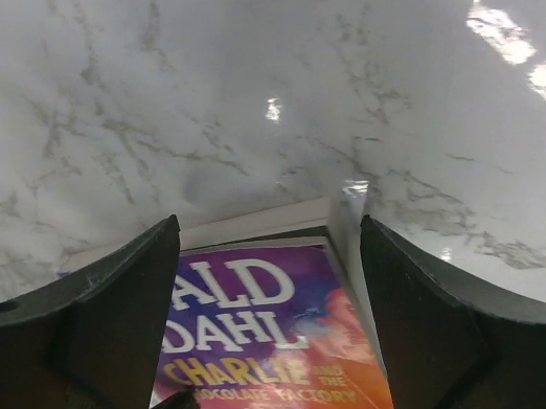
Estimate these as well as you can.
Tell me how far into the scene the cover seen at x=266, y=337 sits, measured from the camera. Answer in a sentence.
The camera sees the cover at a depth of 17.0 centimeters.
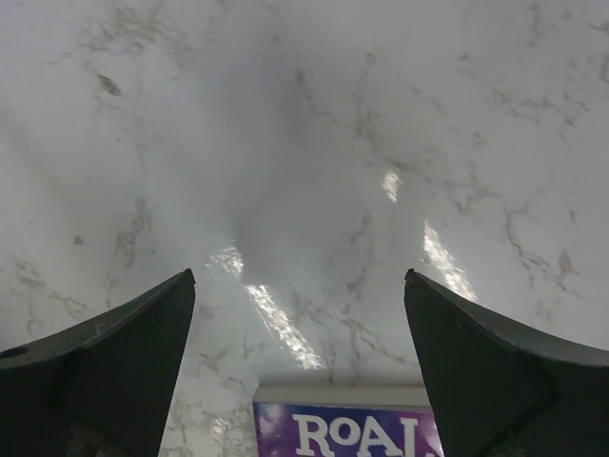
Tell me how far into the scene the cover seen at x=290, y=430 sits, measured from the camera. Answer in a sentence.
The camera sees the cover at a depth of 18.5 centimeters.
